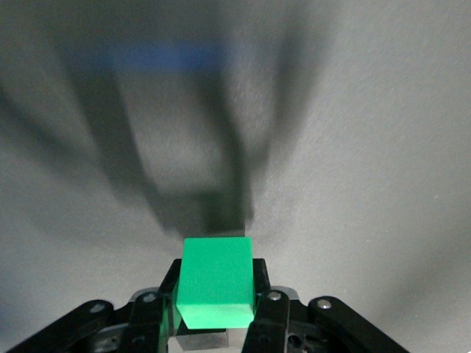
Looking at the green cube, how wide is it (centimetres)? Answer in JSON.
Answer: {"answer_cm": 3.5}
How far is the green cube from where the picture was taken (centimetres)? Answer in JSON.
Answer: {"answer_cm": 12.9}
